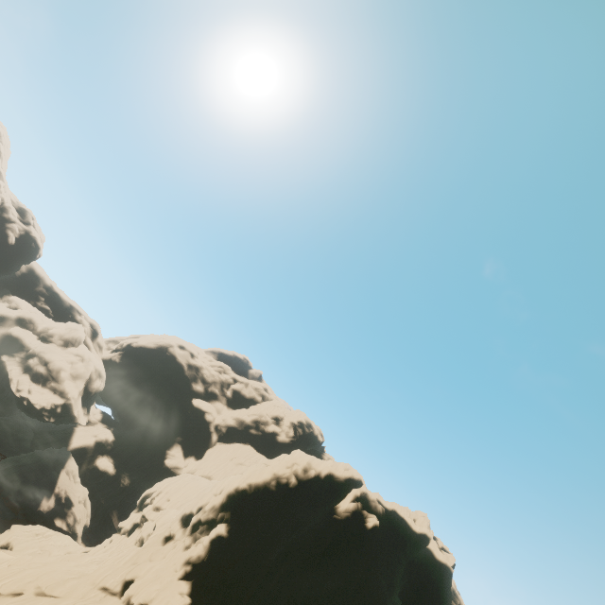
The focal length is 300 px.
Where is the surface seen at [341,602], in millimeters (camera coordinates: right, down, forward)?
(3850, 29456, 29688)

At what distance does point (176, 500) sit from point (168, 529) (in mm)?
11698

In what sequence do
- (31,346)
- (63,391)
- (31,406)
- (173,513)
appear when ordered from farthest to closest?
1. (31,346)
2. (63,391)
3. (31,406)
4. (173,513)

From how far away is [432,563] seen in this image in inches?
1473

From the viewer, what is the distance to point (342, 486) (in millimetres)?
34375

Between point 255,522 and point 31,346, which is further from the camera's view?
point 31,346

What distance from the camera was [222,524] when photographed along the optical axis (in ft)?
102

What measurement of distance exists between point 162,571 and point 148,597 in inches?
121

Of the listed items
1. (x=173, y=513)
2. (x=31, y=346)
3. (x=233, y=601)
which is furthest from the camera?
(x=31, y=346)

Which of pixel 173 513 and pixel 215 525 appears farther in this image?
pixel 173 513

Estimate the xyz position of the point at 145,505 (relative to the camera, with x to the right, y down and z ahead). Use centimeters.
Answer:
(-2657, 3423, 5106)

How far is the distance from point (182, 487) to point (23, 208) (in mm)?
64708

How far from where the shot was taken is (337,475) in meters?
34.9

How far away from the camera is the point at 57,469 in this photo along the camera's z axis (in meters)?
64.2

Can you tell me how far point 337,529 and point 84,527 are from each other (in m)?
66.4

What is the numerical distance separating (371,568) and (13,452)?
286ft

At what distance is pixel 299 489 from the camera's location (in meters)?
33.3

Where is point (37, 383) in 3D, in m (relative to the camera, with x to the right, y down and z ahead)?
(-58.89, 17.95, 67.19)

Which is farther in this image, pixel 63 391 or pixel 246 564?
pixel 63 391

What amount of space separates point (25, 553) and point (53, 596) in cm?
2151

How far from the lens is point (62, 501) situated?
2384 inches

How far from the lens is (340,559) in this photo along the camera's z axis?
2920 cm

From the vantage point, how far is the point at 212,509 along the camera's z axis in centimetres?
3319
